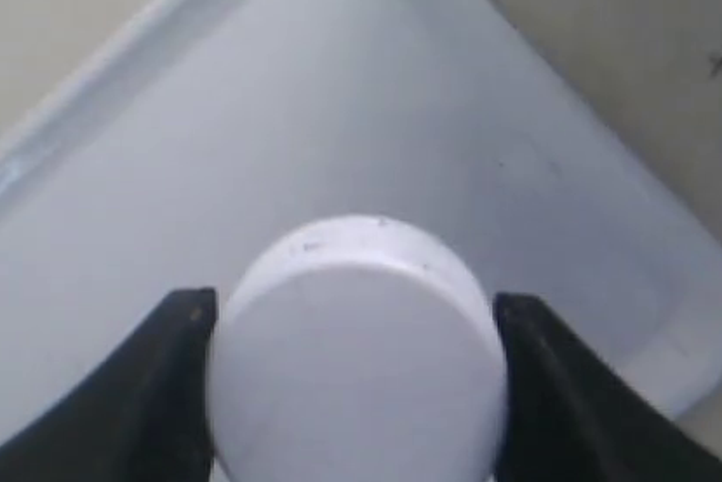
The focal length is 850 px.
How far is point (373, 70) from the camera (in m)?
0.276
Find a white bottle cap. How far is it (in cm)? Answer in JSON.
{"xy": [359, 374], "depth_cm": 10.0}
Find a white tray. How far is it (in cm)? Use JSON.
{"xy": [324, 70], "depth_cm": 27.9}
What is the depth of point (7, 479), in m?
0.074
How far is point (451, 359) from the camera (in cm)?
10.2
